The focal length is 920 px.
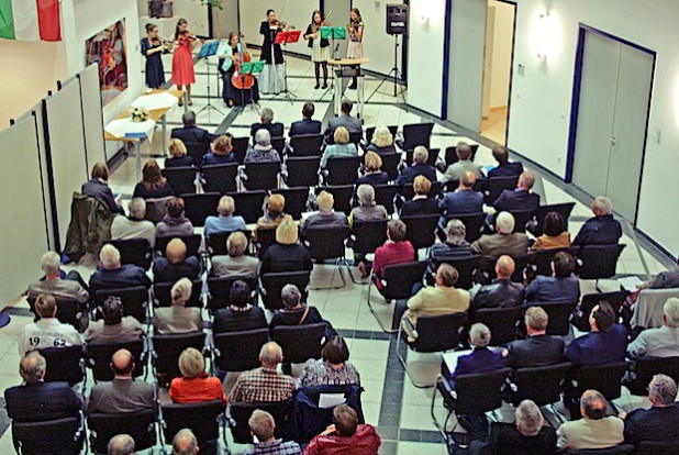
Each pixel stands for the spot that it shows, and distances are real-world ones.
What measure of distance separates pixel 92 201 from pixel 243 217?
5.96 ft

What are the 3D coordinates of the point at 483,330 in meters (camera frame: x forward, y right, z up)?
(7.47, 1.17, -0.83)

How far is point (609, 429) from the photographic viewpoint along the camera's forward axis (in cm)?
673

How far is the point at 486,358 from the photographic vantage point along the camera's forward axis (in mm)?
7559

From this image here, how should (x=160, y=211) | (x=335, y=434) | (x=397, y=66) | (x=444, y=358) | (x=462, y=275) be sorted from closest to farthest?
(x=335, y=434)
(x=444, y=358)
(x=462, y=275)
(x=160, y=211)
(x=397, y=66)

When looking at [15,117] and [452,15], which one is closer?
[15,117]

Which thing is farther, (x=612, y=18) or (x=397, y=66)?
(x=397, y=66)

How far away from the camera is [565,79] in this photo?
14203mm

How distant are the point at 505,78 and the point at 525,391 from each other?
39.4 feet

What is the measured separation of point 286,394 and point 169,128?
10730mm

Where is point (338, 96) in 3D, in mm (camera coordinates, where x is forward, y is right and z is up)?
(18438, -11, 2623)

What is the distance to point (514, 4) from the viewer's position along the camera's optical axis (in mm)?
15508

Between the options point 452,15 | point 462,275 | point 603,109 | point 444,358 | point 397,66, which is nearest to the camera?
point 444,358

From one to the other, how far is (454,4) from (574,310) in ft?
31.6

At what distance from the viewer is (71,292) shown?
8742mm

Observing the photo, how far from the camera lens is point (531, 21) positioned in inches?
591

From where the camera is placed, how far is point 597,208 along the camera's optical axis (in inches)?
392

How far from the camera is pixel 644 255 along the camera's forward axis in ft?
38.7

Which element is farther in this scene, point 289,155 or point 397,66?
point 397,66

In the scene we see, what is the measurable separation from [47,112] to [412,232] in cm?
464

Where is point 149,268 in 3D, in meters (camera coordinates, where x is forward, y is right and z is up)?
(10.53, -2.16, -0.47)

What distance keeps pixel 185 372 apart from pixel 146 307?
6.79 ft

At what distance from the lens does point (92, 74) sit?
12977 millimetres
